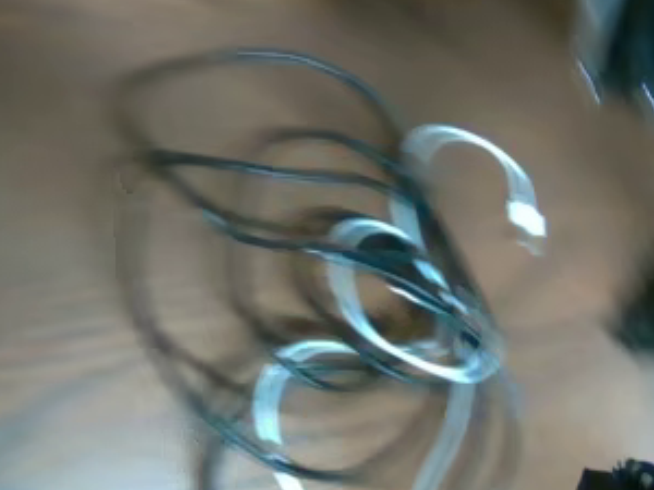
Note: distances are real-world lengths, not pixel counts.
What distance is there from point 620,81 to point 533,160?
0.913ft

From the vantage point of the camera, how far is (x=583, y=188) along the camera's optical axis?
507 mm

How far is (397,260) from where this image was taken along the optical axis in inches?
16.90

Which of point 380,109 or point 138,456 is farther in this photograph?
point 380,109

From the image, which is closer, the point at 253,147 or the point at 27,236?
the point at 27,236

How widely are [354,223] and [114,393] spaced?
0.551 ft

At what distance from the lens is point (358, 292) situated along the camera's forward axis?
16.35 inches

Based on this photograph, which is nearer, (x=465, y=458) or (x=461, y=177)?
(x=465, y=458)

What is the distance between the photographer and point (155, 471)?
0.348 m

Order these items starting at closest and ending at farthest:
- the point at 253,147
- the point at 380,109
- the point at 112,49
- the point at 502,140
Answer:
1. the point at 112,49
2. the point at 253,147
3. the point at 380,109
4. the point at 502,140

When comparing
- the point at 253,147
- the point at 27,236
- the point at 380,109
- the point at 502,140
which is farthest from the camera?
the point at 502,140

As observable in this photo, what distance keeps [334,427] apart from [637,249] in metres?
0.268

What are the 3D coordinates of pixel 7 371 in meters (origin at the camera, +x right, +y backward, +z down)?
(-0.152, -0.326, 0.060)

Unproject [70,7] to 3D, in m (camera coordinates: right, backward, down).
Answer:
(-0.137, -0.371, -0.127)

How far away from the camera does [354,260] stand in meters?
0.418

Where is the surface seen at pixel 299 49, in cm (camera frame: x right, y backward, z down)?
(-1.7, -42.8, -11.8)

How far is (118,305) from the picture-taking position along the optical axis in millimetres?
355

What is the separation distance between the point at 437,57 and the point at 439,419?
0.232 m

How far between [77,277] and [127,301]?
0.028 meters

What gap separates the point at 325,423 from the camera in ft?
1.288

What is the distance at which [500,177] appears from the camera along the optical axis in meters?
0.477

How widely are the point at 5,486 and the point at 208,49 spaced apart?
25.4 cm

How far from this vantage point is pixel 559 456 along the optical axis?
456 mm
